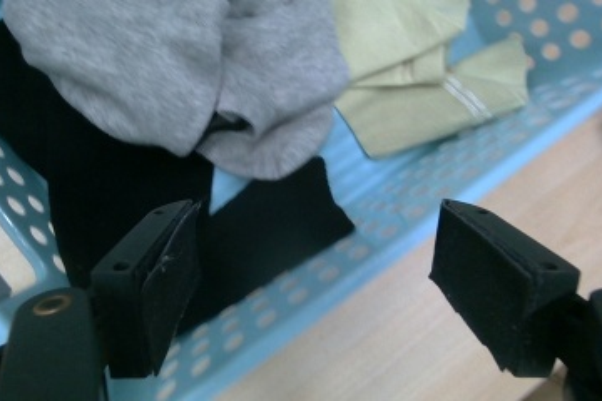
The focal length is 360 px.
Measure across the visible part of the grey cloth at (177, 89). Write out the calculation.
True size ≈ 13.5 cm
Edges: (57, 89), (341, 89)
Size in the image = 341 − 57 = 284 px
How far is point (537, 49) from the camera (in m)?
0.206
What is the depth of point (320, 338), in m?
0.218
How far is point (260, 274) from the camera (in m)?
0.175
